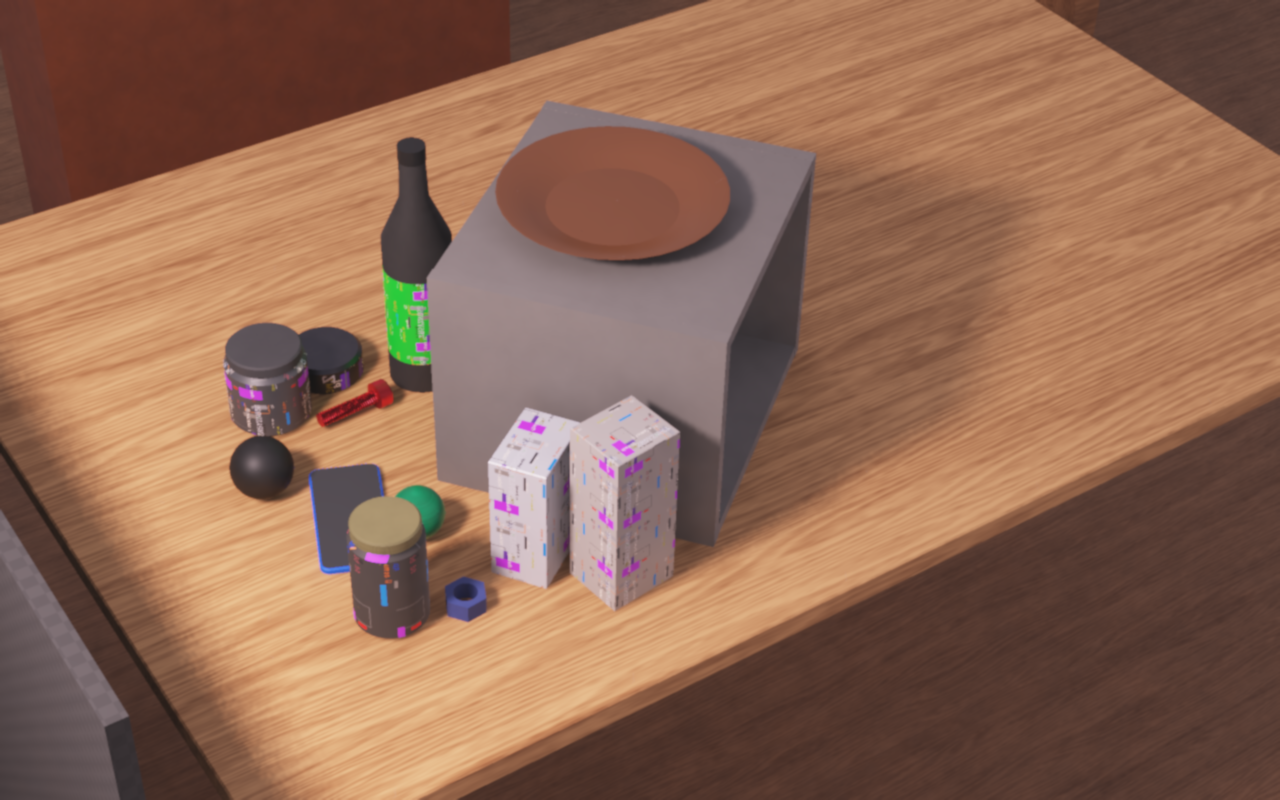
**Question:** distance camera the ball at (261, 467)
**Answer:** 212 cm

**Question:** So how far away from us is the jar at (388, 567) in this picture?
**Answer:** 195 cm

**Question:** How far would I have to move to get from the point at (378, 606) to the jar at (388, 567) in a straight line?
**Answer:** 5 cm

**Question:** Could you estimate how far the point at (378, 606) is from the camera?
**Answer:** 198 cm

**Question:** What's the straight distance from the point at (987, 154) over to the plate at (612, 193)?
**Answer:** 75 cm

